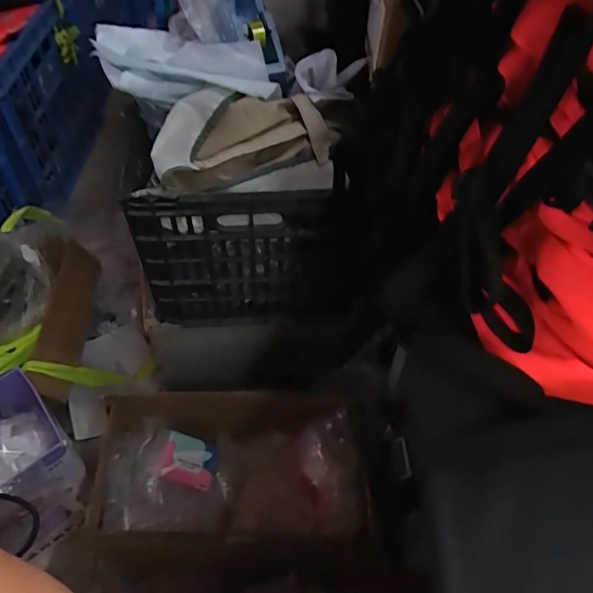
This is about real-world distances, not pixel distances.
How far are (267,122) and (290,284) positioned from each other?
23.9 cm

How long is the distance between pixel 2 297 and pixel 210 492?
64.5 centimetres

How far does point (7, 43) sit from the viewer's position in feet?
3.697

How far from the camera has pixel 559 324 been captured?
15.55 inches

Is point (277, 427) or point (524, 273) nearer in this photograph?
point (524, 273)

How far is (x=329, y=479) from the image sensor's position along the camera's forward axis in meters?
0.796

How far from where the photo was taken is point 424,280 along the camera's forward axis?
39.8cm

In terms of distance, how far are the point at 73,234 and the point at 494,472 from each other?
3.641 ft

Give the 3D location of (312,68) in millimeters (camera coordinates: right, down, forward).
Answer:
(23, -338, 738)

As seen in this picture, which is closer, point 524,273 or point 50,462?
point 524,273

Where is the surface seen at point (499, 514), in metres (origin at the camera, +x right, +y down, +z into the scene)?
(0.147, 0.157, 0.360)

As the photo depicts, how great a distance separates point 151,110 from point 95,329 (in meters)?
0.695

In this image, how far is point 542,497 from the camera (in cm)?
35.9

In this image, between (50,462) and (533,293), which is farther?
(50,462)

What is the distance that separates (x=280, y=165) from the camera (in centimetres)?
67.8

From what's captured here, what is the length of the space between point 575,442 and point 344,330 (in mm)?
490

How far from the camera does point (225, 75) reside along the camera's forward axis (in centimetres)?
68.5

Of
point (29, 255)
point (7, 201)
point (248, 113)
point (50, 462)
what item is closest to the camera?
point (248, 113)

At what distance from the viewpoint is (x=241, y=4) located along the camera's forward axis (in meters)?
0.886

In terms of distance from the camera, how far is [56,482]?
83.2 centimetres

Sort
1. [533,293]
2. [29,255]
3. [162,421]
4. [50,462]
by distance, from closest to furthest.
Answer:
[533,293], [50,462], [162,421], [29,255]

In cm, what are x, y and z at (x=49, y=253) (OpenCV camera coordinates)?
(-52.4, -9.2, 105.8)

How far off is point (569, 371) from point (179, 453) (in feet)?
2.406
